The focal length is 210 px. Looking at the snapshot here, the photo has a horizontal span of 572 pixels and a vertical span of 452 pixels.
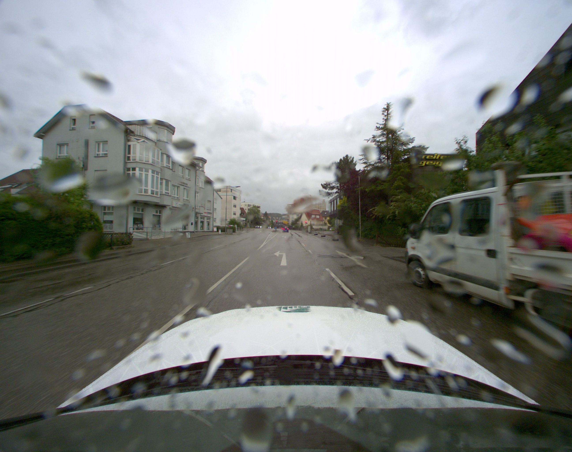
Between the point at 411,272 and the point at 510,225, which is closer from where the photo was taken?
the point at 510,225

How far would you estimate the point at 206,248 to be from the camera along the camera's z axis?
580 inches

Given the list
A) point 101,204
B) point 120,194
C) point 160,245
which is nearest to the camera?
point 160,245

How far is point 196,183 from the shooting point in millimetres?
32475

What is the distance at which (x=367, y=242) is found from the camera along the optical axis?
18.8 meters

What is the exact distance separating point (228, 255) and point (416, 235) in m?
8.84

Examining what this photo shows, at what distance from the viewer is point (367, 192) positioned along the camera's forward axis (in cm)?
2192

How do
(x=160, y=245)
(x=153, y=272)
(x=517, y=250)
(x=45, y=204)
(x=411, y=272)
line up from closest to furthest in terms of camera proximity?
1. (x=517, y=250)
2. (x=411, y=272)
3. (x=153, y=272)
4. (x=45, y=204)
5. (x=160, y=245)

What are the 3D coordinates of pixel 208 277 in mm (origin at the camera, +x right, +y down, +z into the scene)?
(-2433, 1560, 6406)

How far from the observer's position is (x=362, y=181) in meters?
21.8

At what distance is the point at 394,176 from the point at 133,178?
23.8 m

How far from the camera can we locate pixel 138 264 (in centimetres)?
878

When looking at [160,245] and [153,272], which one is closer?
[153,272]

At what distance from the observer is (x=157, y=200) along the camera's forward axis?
2152 cm

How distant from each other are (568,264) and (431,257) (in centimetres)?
230

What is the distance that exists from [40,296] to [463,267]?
14.3 m

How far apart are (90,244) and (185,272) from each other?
26.0 ft

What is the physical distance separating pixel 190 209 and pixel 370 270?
1113 inches

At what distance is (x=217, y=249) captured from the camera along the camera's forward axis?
13966 mm

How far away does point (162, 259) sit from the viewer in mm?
10008

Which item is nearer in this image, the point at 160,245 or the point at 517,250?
the point at 517,250

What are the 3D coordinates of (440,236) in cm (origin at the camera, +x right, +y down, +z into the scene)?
(310, 23, 441)

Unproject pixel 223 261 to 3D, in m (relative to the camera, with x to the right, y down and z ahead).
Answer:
(-2.87, 1.58, 9.27)
